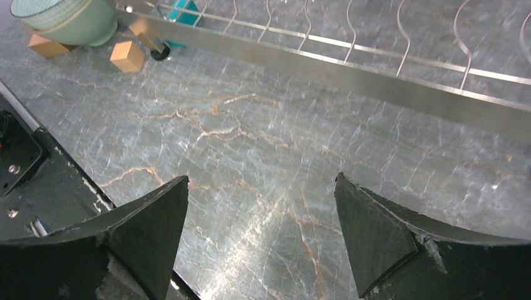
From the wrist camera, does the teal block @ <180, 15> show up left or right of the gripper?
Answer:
left
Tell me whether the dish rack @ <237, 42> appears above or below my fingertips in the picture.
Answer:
above
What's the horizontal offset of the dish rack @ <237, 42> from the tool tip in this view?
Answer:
left: 1.9 cm
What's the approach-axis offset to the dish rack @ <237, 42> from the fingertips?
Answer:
around 10.9 cm
